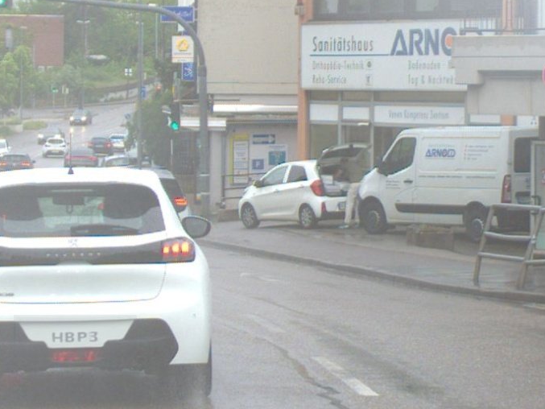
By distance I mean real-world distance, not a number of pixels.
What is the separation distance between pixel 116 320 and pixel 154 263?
395 millimetres

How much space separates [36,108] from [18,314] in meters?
1.19

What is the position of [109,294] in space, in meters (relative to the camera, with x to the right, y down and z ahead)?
(-0.94, 0.52, 15.93)

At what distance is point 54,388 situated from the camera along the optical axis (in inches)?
625

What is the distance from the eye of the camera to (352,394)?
1824 cm

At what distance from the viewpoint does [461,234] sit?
5102 cm

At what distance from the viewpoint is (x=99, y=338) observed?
1583 centimetres

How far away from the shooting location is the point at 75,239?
16.0 metres

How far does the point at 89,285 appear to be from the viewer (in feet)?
52.2

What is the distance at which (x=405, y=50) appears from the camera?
203 feet

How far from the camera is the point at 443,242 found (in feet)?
169

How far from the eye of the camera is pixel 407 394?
60.1ft

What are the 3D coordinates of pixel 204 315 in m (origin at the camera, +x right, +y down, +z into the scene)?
(-0.39, 0.64, 16.03)

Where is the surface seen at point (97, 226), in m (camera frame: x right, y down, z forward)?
(-1.01, 0.13, 15.95)
